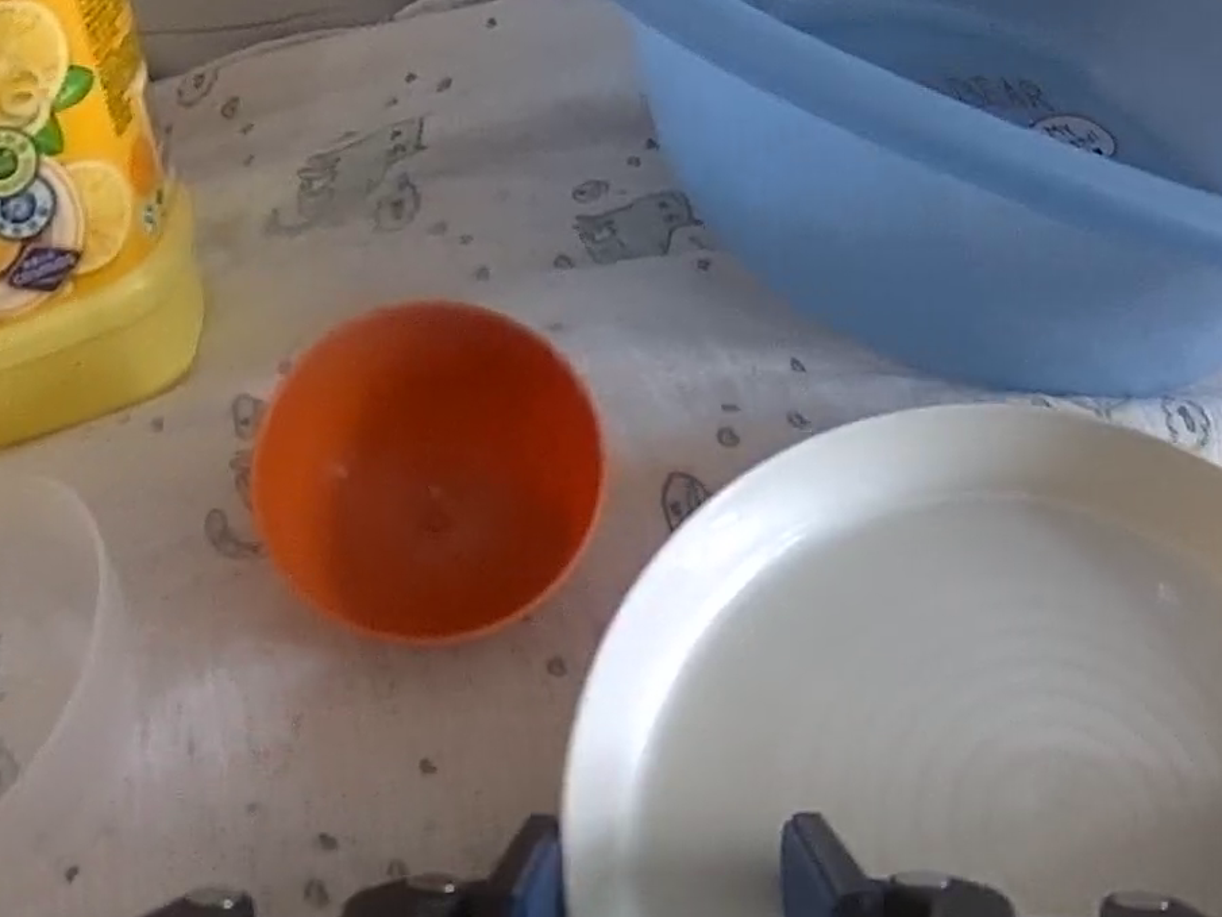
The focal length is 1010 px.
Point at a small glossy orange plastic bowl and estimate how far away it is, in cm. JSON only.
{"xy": [431, 463], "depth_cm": 19.8}
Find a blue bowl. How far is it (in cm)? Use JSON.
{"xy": [1001, 80], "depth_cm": 31.6}
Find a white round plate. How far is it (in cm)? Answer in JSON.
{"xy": [1039, 652], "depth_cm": 18.3}
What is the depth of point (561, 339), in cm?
24.2
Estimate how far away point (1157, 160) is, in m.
0.305
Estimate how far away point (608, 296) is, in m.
0.252
